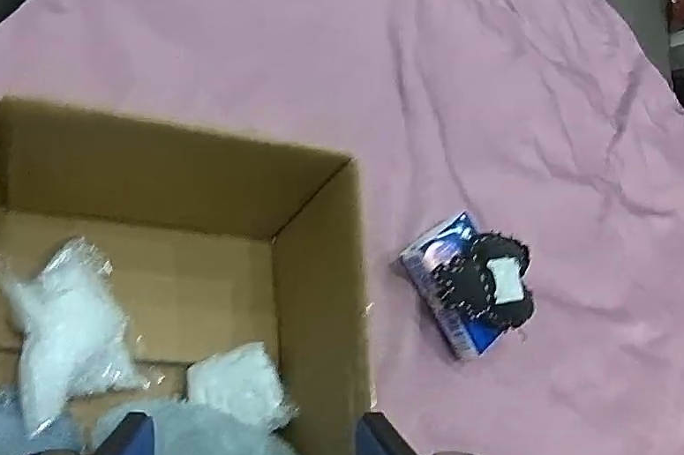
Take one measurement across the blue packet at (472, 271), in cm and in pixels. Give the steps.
True size ≈ 7.3 cm
Endpoints: (444, 224), (508, 331)
Apparent size = √((508 − 444)² + (331 − 224)²) = 125 px
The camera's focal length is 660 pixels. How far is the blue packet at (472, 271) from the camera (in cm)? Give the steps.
Depth = focal length × true size ÷ apparent size = 660 × 7.3 ÷ 125 = 38.5 cm
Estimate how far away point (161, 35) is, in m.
0.384
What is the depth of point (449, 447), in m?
0.352
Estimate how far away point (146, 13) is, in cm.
38.6
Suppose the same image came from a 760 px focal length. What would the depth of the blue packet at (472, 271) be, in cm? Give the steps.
Depth = focal length × true size ÷ apparent size = 760 × 7.3 ÷ 125 = 44.4 cm
